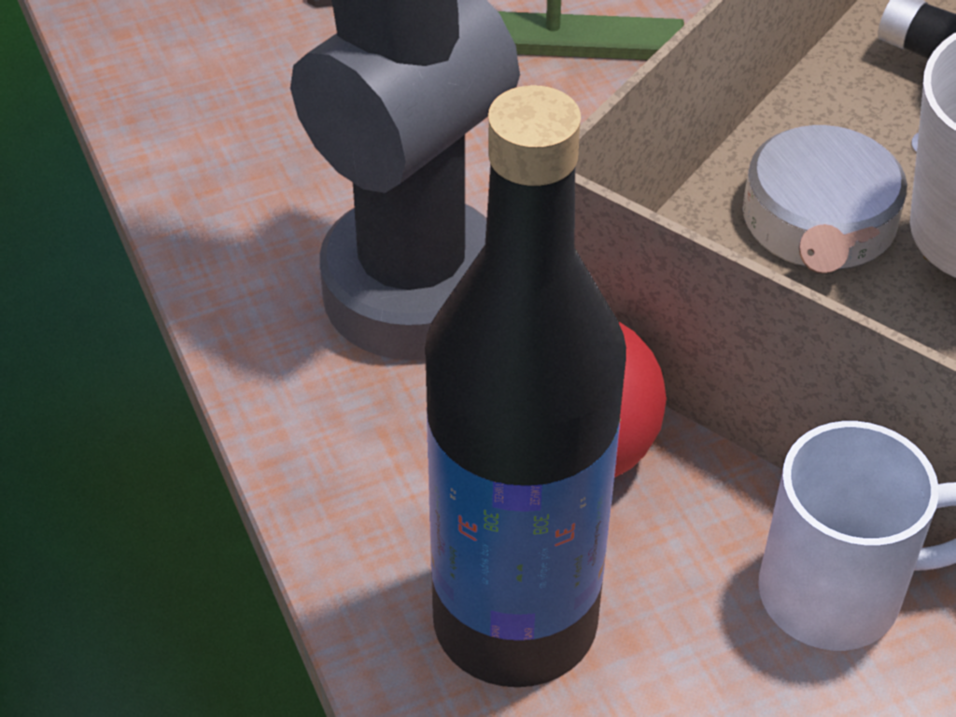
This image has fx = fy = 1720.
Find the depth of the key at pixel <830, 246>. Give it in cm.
Approx. 89.7 cm.
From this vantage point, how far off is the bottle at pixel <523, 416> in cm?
Approx. 62.2 cm.
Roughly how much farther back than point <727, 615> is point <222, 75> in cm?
Approx. 24.7 cm.
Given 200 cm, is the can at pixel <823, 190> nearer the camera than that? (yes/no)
Yes.
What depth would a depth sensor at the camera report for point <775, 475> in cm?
Approx. 84.2 cm.
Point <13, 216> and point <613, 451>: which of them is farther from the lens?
Point <13, 216>.
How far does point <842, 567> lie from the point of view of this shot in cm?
Approx. 72.9 cm.
